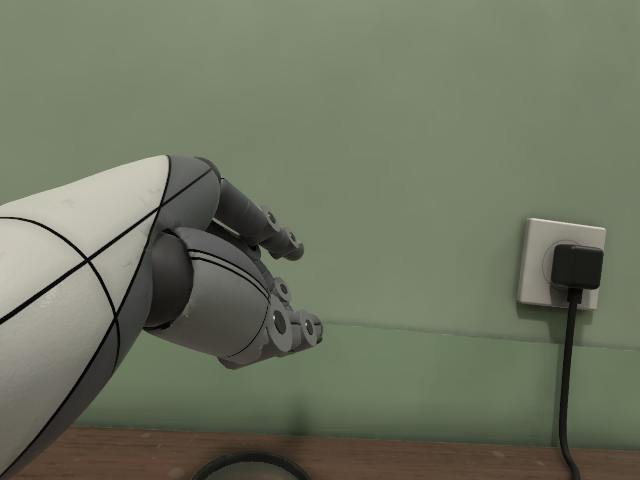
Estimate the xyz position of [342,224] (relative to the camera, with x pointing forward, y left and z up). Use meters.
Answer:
(0.310, -0.021, 0.014)

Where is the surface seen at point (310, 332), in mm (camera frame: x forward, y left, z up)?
(156, 4, -43)

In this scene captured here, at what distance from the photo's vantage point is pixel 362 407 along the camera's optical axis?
312 mm

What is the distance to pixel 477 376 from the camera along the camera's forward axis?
32.6 cm

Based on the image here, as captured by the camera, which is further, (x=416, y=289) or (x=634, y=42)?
(x=634, y=42)

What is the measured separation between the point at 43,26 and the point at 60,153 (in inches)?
4.12

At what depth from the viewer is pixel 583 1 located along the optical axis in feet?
1.10

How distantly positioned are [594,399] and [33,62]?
0.61 metres

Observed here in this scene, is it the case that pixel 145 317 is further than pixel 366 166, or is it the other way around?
pixel 366 166

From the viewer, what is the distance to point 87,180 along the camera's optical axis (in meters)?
0.08

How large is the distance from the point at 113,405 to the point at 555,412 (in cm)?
41.8

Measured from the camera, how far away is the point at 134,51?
0.936 feet

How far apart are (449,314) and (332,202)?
157 mm

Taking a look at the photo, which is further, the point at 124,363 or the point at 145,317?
the point at 124,363

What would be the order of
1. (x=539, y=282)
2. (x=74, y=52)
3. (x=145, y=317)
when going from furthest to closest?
(x=539, y=282), (x=74, y=52), (x=145, y=317)

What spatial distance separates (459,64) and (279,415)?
370 millimetres

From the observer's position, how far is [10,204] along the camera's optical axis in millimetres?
67

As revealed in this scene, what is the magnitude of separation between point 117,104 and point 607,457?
558 mm

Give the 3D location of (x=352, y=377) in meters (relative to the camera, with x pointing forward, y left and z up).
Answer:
(0.310, -0.030, -0.128)

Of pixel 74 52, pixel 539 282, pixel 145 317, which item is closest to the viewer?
pixel 145 317

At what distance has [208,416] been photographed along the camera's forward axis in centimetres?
29.5

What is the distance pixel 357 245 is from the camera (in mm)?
313

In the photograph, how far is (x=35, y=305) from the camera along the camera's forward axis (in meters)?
0.05
